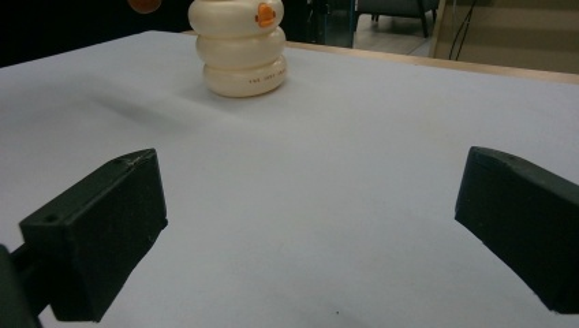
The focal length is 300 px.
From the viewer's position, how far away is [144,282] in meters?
0.159

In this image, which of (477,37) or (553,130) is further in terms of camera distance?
(477,37)

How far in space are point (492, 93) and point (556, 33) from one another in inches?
47.87

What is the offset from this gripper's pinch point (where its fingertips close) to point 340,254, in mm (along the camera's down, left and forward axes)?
(44, -20, 52)

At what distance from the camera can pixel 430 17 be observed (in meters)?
3.255

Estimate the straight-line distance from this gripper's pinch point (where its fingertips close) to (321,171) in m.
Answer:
0.114

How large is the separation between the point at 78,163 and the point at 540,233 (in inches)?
12.05

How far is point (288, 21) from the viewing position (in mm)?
1492

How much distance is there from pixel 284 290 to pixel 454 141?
0.615ft

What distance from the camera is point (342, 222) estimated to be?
0.600 feet

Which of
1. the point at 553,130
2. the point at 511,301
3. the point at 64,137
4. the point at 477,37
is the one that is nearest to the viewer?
the point at 511,301

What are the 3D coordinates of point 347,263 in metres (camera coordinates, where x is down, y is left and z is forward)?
(0.053, -0.031, 0.159)

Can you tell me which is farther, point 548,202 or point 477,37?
point 477,37

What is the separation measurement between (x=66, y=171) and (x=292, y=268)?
0.215 metres

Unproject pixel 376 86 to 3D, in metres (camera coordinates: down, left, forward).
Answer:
(-0.090, -0.102, 0.348)

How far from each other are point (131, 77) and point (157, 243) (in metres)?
0.341

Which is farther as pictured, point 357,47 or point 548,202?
point 357,47

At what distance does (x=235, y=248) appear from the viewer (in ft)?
0.566

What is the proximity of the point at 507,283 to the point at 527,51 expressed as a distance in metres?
1.454

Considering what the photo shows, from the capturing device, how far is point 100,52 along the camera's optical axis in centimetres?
55.8

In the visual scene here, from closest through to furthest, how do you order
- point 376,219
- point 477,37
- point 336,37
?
1. point 376,219
2. point 477,37
3. point 336,37

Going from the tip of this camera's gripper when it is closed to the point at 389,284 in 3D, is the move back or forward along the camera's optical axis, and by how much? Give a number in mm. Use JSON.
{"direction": "forward", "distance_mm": 35}

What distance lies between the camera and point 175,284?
156 millimetres

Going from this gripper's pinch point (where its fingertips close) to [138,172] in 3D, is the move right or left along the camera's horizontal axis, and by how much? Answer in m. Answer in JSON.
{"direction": "left", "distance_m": 0.047}

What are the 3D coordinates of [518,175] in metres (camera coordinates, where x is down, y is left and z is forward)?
(0.003, -0.056, 0.072)

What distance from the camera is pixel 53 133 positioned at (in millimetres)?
305

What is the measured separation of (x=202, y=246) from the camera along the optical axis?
0.576 feet
